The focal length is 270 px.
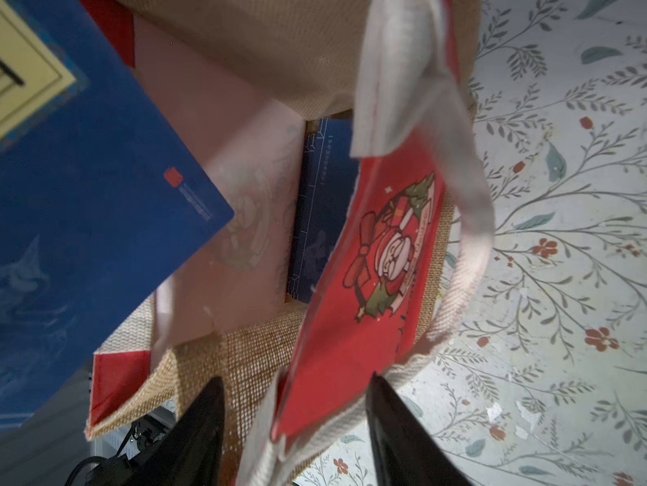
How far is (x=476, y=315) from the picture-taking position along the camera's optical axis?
27.8cm

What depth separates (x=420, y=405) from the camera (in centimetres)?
30.2

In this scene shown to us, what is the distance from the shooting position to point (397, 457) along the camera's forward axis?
72 millimetres

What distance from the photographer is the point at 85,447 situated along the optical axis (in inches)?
24.26

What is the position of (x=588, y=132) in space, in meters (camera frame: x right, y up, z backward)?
(0.216, 0.085, -0.241)

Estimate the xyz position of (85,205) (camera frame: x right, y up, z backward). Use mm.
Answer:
(-91, 13, -96)

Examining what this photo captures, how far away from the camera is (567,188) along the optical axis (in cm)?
24.8

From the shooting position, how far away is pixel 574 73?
0.798ft

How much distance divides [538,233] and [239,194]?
261 mm

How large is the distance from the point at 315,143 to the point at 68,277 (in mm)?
210

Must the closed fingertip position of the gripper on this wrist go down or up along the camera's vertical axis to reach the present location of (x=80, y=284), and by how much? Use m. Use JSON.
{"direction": "up", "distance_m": 0.033}

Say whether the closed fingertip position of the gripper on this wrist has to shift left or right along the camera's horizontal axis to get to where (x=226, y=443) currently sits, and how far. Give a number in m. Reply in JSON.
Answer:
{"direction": "left", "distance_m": 0.038}

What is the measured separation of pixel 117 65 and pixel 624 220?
0.344m

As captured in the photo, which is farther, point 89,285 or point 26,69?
point 89,285

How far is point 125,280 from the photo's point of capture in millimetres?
116

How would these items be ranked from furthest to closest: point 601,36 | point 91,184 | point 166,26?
point 601,36 > point 166,26 > point 91,184

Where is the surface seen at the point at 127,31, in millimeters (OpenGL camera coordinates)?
(-101, 101, -130)

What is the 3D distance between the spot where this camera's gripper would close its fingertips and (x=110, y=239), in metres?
0.097

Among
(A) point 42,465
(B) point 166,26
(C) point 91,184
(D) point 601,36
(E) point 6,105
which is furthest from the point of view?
(A) point 42,465

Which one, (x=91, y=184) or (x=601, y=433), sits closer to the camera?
(x=91, y=184)

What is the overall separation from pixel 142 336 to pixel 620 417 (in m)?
0.367

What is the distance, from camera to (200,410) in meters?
0.075

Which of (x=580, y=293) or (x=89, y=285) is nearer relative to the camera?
(x=89, y=285)

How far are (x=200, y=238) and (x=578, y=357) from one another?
315mm

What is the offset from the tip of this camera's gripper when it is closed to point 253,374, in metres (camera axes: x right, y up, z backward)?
(-0.031, -0.017, -0.049)

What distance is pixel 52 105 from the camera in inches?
3.14

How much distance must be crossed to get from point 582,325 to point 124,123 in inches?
13.59
